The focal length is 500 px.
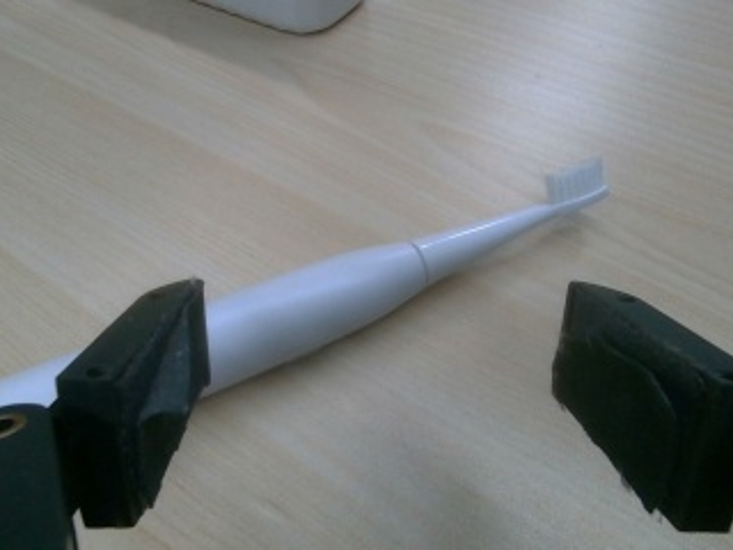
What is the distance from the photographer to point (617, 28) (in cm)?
27.6

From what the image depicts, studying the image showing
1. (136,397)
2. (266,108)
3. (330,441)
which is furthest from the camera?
(266,108)

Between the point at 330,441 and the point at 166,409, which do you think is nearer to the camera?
the point at 166,409

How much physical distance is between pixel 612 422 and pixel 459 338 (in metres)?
0.078

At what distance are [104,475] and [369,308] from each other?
98mm

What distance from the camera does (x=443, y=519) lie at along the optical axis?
13.0cm

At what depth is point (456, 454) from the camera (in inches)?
5.51

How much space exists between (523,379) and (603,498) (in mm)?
37

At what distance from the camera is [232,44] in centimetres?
25.1

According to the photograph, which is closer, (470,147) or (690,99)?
(470,147)

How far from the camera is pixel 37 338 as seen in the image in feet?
0.497

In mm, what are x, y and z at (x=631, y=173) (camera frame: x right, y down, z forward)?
(108, -42, 210)

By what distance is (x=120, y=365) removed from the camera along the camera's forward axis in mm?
64

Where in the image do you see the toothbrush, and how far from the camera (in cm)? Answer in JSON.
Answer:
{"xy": [310, 310], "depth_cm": 14.5}

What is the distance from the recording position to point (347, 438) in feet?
0.461

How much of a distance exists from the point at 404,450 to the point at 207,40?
225mm

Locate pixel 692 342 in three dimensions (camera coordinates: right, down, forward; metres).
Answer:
(0.047, 0.010, 0.075)

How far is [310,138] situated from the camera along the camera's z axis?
0.212 m
